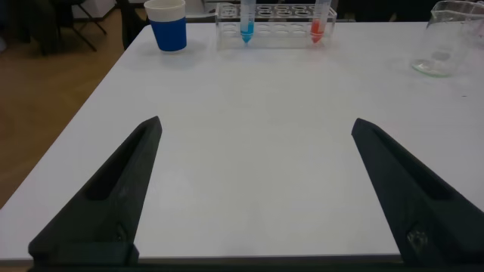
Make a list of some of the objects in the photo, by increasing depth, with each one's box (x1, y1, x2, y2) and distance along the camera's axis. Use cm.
glass beaker: [411, 1, 484, 77]; 37.9 cm
blue and white cup: [144, 0, 187, 51]; 44.7 cm
tube with blue liquid: [240, 0, 256, 44]; 47.9 cm
tube with red liquid: [311, 0, 331, 44]; 48.7 cm
clear test tube rack: [216, 3, 337, 50]; 56.8 cm

